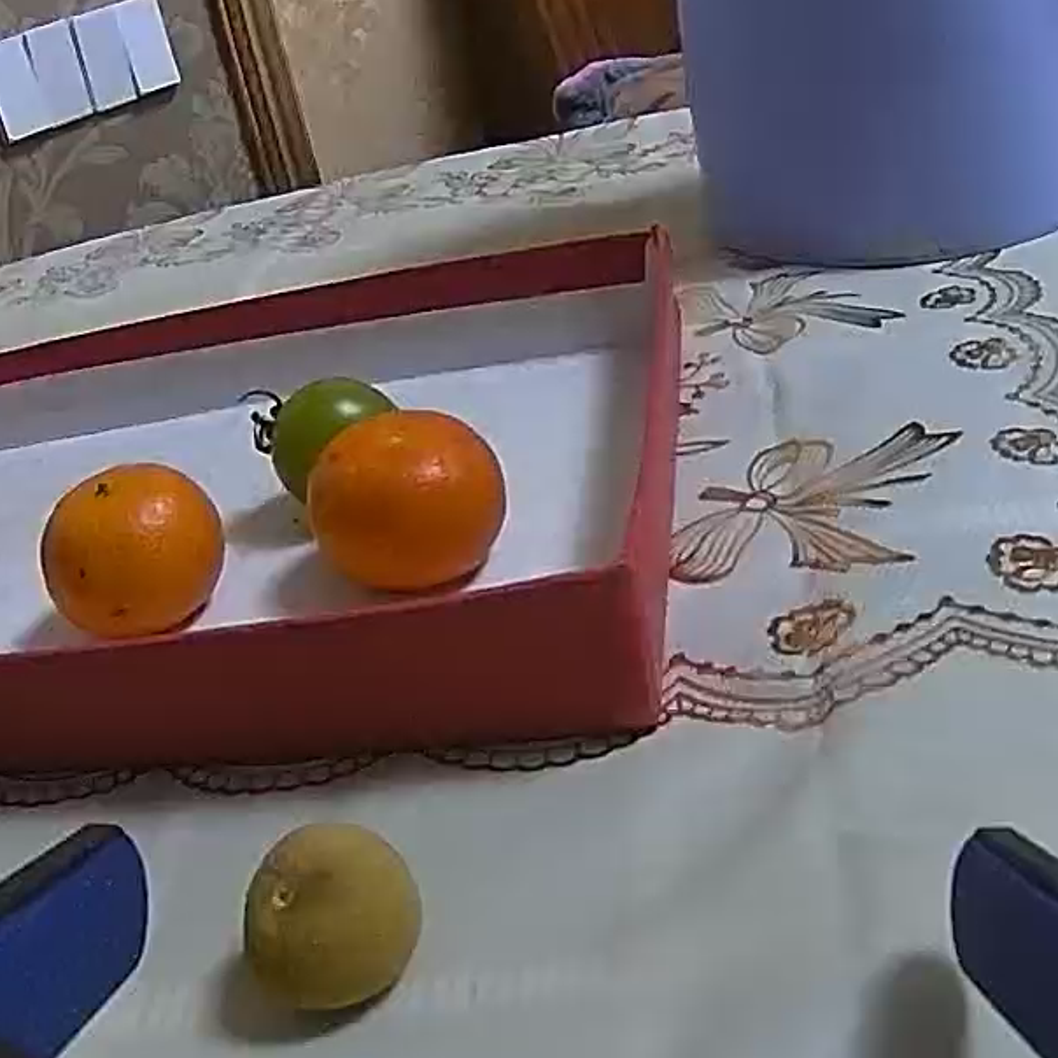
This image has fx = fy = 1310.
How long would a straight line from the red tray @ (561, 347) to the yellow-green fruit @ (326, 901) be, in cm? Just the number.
24
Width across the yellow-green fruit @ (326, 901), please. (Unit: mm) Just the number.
26
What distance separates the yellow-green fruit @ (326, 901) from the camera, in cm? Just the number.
18
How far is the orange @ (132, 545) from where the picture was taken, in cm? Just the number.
28
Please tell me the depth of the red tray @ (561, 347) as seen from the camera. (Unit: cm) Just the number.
39
